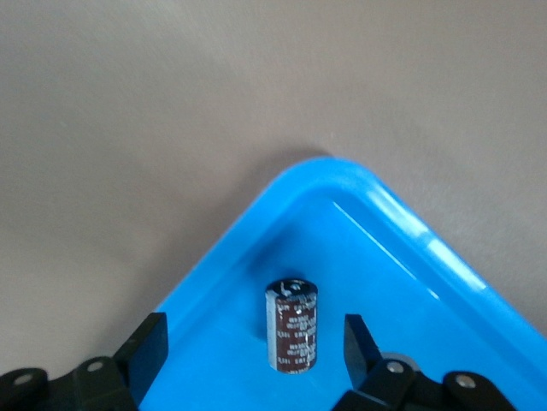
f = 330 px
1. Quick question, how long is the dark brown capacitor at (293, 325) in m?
A ruler laid along the dark brown capacitor at (293, 325) would read about 0.052 metres.
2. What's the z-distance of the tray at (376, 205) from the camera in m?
From the look of it, the tray at (376, 205) is 0.164 metres from the camera.
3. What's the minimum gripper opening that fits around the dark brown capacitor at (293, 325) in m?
The real width of the dark brown capacitor at (293, 325) is roughly 0.027 metres.
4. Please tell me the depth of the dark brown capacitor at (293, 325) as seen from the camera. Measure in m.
Along the camera's viewing axis, the dark brown capacitor at (293, 325) is 0.177 metres out.
